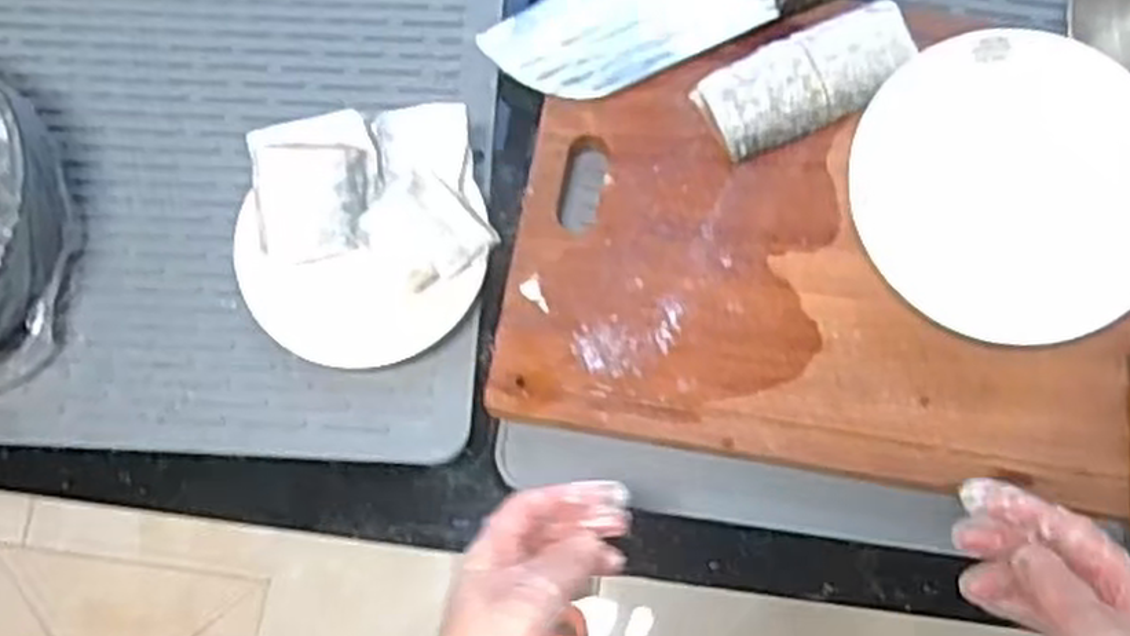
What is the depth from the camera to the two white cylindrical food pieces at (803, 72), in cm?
63.2
